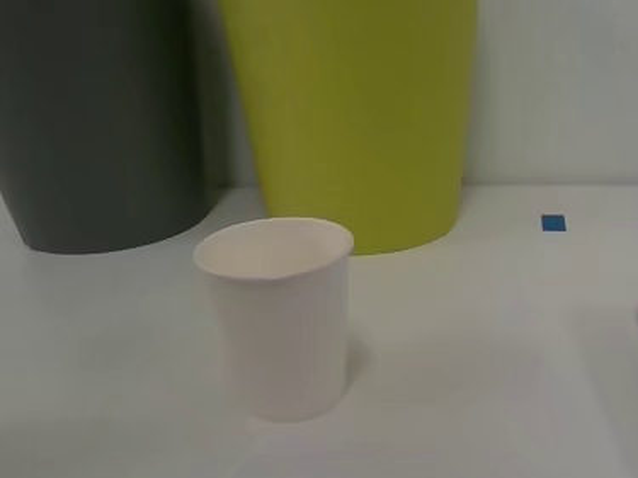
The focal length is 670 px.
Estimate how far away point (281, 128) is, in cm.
46.4
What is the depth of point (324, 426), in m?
0.32
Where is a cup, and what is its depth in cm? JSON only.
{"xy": [278, 315], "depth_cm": 28.6}
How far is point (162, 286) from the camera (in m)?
0.47
